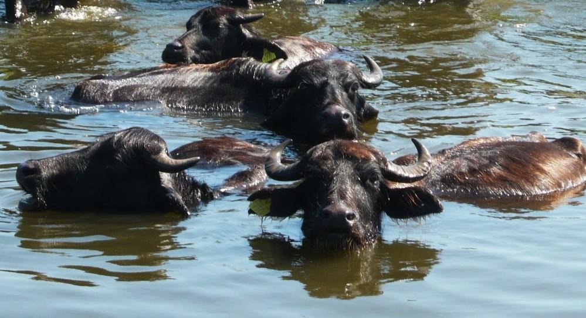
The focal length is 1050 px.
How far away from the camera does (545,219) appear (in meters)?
8.06

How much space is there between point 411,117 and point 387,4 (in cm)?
897

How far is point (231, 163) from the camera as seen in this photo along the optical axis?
9.50 m

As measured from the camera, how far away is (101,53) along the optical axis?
16906mm

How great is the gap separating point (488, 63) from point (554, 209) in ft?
25.2

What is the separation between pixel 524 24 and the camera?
18.9m

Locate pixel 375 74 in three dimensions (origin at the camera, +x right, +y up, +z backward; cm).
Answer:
(99, 101, -1262)

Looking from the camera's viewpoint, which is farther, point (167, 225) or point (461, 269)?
point (167, 225)

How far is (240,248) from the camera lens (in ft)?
24.2

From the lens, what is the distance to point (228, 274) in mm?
6645

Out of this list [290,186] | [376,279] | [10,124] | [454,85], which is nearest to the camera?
[376,279]

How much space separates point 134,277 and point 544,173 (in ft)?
13.4

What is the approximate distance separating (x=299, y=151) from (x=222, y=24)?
454 cm

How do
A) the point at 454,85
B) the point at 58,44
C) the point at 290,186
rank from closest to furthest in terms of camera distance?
1. the point at 290,186
2. the point at 454,85
3. the point at 58,44

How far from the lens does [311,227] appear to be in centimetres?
723

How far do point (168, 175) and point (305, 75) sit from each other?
12.0 ft

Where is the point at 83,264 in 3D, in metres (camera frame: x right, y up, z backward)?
(-1.36, -0.68, -6.81)

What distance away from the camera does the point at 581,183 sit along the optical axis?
30.4 feet

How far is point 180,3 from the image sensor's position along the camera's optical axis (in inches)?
850

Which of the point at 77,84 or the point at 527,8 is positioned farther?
the point at 527,8

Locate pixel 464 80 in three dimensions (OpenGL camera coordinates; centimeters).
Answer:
(238, 110, -1459)

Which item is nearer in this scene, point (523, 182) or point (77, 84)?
point (523, 182)

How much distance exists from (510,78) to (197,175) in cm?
678
